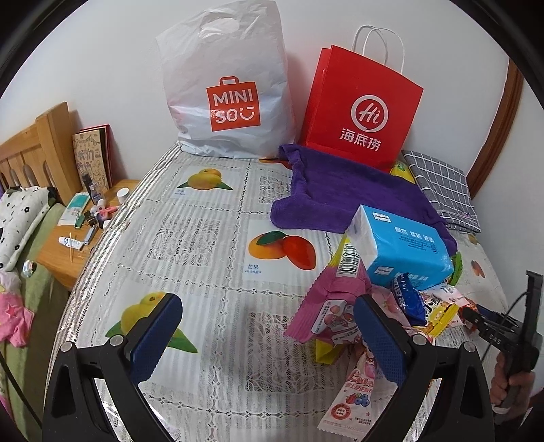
**Looking at this photo, would you say the white plastic bag located at column 227, row 88 is nearer to the camera than the pink packet located at column 326, row 306? (yes/no)**
no

**What is the direct line distance between the red paper bag located at column 363, row 112 and the folded checked cloth located at column 438, row 187? I need it in inches. Tell me briefly.**
About 13.0 inches, straight-line.

**The surface at column 129, row 300 to the pink packet located at column 326, row 306, how far? I need it in inches. Tell me briefly.**
Best guess: 7.0 inches.

**Which one is deeper in the image, the folded checked cloth located at column 438, row 187 or the purple towel located at column 340, row 190? Answer in a sentence.**
The more distant is the folded checked cloth.

**depth check: the red paper bag located at column 363, row 112 vs the surface at column 255, row 79, which is farther
Answer in a sentence.**
My answer is the red paper bag located at column 363, row 112.

**depth from camera for the surface at column 129, row 300
I need it in inches. Tell me briefly.**
6.5 inches or so.

